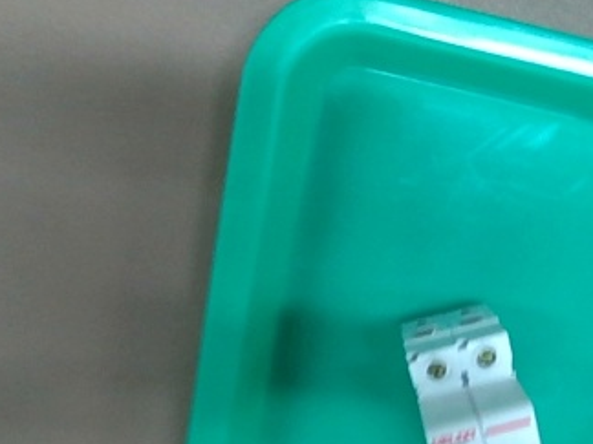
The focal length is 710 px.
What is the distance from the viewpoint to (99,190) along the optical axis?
276 millimetres

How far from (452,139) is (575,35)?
5.5 cm

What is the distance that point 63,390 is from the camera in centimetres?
29.3

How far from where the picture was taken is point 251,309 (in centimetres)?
25.7

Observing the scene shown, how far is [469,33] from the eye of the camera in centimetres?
23.1

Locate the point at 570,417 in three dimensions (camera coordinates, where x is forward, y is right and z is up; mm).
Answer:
(279, 115, -82)

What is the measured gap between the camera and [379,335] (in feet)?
0.914

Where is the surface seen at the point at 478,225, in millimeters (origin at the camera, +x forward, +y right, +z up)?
(267, 70, -1)

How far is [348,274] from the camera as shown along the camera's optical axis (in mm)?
275

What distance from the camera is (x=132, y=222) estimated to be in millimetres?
277

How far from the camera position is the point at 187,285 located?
280 millimetres

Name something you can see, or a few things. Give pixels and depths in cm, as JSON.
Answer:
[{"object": "green tray", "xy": [354, 147], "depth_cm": 26.5}]

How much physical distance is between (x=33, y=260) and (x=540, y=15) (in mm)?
207

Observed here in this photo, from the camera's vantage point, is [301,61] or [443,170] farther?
[443,170]

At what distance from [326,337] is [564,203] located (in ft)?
0.348

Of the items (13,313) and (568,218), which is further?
(13,313)

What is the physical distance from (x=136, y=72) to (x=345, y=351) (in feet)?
0.422

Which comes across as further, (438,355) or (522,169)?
(522,169)
